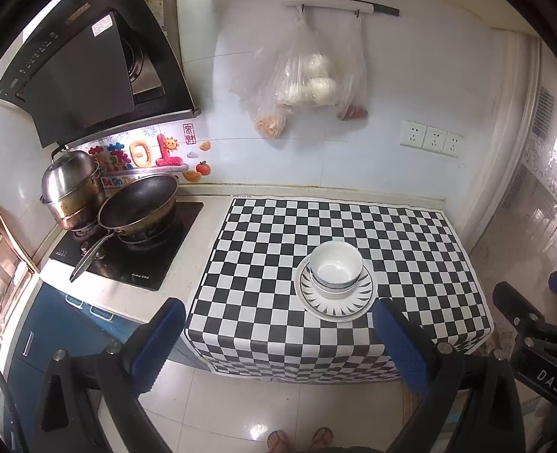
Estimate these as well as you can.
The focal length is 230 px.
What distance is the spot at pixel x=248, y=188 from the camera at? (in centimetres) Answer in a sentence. From the viewpoint of this photo, the spot at pixel x=248, y=188 is 84.9 centimetres away.
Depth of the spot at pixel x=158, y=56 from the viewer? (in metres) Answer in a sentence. The spot at pixel x=158, y=56 is at a depth of 0.440 metres.
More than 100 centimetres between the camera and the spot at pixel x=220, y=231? No.
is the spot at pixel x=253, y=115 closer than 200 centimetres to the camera Yes.
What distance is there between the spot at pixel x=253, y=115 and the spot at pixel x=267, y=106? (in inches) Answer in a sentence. Measured in 3D, the distance from the spot at pixel x=253, y=115 to the spot at pixel x=267, y=106 is 2.3 inches.
